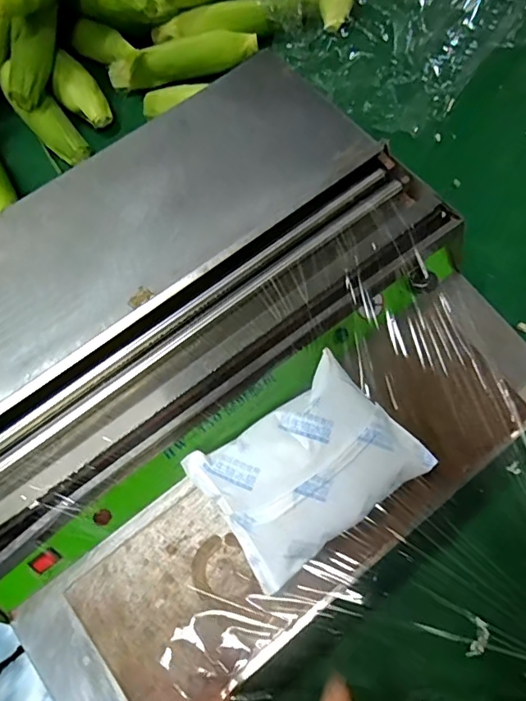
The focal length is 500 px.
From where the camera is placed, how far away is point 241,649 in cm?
36.9

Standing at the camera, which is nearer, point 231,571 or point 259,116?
point 231,571

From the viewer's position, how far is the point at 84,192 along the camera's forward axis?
453mm

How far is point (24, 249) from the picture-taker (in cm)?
43.1

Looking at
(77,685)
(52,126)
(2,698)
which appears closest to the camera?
(77,685)

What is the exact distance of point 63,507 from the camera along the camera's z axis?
349 mm

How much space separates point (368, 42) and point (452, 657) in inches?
29.53

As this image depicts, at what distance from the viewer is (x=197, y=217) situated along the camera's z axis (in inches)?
17.29

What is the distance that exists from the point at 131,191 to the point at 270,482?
0.29 m

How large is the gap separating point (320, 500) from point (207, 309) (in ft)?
0.57

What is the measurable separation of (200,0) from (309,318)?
58.3 centimetres

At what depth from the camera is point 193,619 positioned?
373mm

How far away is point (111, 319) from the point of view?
404 millimetres

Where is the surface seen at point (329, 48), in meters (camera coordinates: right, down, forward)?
(0.096, -0.436, 0.717)

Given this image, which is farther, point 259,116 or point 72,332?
point 259,116

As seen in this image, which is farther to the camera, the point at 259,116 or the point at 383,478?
the point at 259,116

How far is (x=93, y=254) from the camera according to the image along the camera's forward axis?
42.4 centimetres

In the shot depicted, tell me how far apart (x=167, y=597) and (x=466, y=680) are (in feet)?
0.78

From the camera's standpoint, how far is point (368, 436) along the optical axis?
1.187 ft

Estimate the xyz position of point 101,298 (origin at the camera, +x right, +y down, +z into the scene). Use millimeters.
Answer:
(-134, -43, 409)

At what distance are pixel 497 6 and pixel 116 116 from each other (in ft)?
1.86

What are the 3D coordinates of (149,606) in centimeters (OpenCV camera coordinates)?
(-8.6, 19.4, 37.6)

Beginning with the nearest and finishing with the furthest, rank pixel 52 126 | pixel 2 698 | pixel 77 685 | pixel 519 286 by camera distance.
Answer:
pixel 77 685 → pixel 2 698 → pixel 519 286 → pixel 52 126
